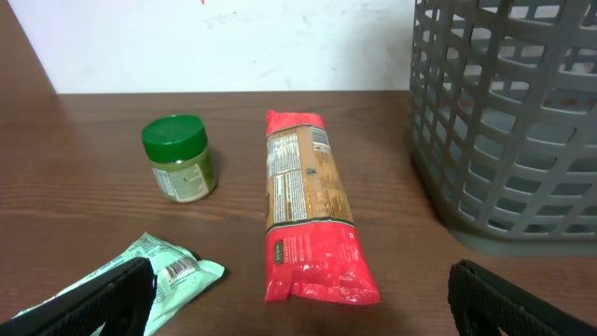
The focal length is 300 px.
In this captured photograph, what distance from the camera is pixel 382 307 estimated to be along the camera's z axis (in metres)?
0.246

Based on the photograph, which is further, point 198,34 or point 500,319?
point 198,34

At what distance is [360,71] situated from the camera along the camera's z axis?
1.921ft

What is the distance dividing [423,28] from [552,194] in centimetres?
19.3

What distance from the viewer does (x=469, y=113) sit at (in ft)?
0.760

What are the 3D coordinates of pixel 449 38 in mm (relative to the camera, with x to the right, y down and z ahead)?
(121, -106, 245)

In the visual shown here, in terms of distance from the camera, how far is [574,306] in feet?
0.794

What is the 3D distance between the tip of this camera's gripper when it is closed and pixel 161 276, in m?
0.179

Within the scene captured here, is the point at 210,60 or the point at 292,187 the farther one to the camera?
the point at 210,60

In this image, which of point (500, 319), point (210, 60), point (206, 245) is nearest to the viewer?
point (500, 319)

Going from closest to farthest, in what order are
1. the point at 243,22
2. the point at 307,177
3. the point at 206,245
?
1. the point at 206,245
2. the point at 307,177
3. the point at 243,22

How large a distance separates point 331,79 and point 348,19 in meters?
0.113

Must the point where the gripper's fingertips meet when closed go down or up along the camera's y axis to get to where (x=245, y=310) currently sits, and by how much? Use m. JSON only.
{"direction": "down", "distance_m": 0.083}

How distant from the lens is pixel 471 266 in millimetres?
84

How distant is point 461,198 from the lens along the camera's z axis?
0.879 ft

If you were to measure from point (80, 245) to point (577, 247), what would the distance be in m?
0.476

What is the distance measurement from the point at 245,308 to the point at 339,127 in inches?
12.61

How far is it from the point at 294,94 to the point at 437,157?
35.6 cm

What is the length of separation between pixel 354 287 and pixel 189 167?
208 millimetres

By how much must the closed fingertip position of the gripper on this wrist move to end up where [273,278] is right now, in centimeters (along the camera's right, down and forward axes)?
(-2.1, 5.6, 15.2)

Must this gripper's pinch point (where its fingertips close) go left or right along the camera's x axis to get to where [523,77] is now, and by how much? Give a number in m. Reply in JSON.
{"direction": "right", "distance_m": 0.135}

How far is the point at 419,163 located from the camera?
379 millimetres

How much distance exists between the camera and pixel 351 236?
276mm

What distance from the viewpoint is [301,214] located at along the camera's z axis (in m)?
0.291

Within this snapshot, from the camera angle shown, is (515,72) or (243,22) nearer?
(515,72)

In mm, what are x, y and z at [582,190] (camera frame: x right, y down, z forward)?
(210, 16, 223)

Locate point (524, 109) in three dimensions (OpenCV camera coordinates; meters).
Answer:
(0.140, -0.037, 0.187)
